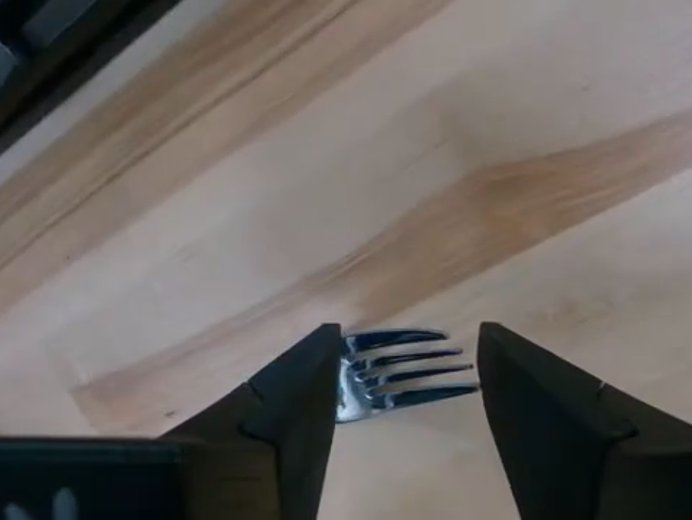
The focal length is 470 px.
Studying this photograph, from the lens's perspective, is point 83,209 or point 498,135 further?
point 83,209

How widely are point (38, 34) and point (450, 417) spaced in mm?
137

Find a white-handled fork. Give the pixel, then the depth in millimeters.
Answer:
[392,371], 123 millimeters

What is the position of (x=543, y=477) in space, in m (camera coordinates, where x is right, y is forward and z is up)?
(0.032, 0.073, -0.035)

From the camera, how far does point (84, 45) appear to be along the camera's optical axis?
0.119 meters

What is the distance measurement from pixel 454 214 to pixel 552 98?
3.3 centimetres

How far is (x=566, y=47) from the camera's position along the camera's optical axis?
0.320 feet

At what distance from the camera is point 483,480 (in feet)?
0.407

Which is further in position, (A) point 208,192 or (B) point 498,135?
(A) point 208,192

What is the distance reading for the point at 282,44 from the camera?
113 mm

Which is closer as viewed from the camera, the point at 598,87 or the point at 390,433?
the point at 598,87

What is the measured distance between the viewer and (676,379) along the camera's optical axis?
10.6 cm

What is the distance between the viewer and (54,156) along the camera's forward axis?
13.5cm

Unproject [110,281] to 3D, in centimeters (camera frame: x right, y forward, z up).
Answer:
(-6.8, 13.9, -0.6)

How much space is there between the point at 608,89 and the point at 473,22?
0.032 m

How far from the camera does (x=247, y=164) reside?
12.1 centimetres

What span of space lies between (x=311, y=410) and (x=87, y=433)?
11.7 cm

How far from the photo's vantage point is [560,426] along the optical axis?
0.222 feet
